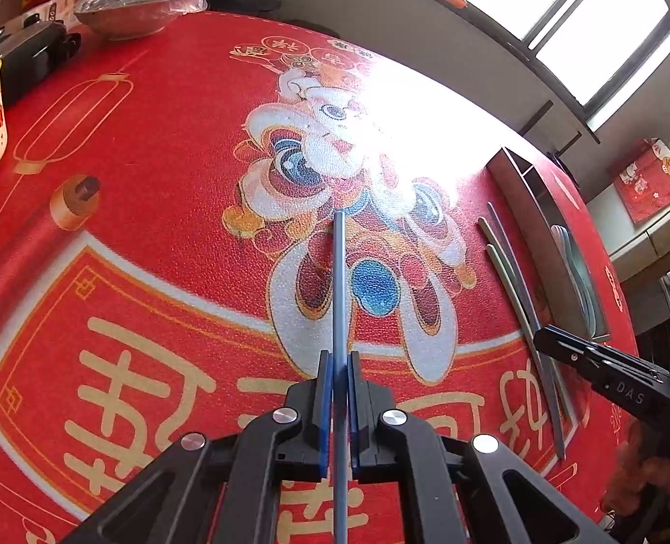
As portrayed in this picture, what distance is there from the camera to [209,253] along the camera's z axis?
15.4cm

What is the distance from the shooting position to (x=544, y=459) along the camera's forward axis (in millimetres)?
168

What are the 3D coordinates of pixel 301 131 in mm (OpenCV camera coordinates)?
(-29, -122, 236)

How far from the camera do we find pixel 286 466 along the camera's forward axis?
0.065 meters

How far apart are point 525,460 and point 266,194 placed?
27.7cm

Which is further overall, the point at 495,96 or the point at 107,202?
the point at 495,96

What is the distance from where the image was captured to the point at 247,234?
0.551ft

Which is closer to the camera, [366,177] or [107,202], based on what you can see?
[107,202]

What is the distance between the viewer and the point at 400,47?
0.964 meters

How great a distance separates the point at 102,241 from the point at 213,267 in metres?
0.071

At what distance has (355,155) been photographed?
246mm

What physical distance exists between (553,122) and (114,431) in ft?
6.246

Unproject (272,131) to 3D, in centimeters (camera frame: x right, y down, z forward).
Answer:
(-5.1, -11.6, 22.2)

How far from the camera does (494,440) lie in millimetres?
62

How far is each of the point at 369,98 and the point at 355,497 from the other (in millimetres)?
388

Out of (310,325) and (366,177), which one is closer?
(310,325)

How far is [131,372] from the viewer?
0.109 metres

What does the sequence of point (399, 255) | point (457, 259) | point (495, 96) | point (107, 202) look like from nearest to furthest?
point (107, 202) < point (399, 255) < point (457, 259) < point (495, 96)

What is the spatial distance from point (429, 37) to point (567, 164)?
1.215 m

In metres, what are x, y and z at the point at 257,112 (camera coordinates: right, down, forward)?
(-0.068, -0.140, 0.229)

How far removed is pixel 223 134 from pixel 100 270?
136mm

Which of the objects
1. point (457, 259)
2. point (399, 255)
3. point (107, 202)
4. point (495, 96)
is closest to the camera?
point (107, 202)

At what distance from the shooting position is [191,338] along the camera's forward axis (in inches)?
5.08
